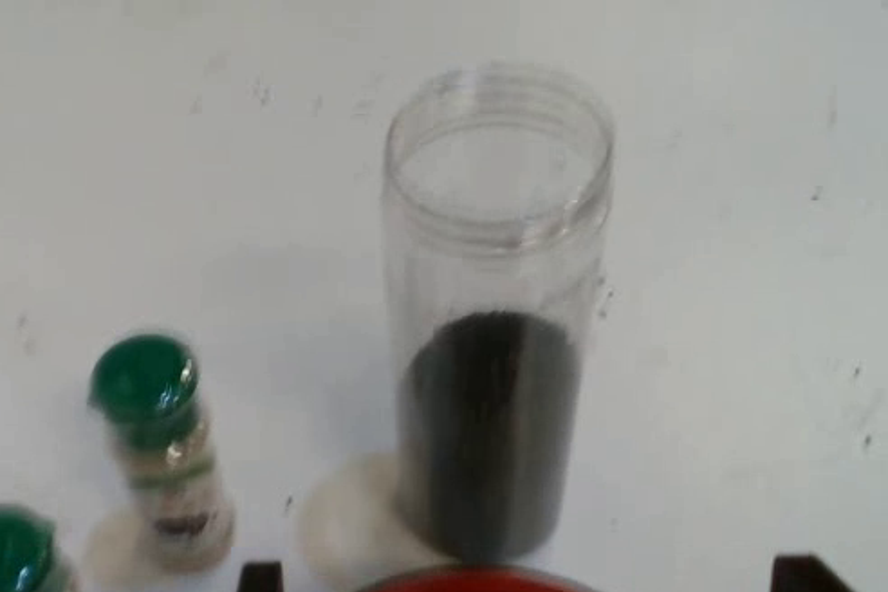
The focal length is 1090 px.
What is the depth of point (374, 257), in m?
0.534
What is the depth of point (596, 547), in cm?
42.4
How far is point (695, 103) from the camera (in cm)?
57.1
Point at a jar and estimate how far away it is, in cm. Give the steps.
Pixel: (495, 194)
Edge pixels: (390, 310), (588, 317)
Size in pixels = √((588 - 390)² + (317 - 310)²) = 198 px
Physical size ≈ 5.9 cm
Distance from the camera = focal length · physical size / size in pixels = 1090 · 5.9 / 198 = 32.5 cm
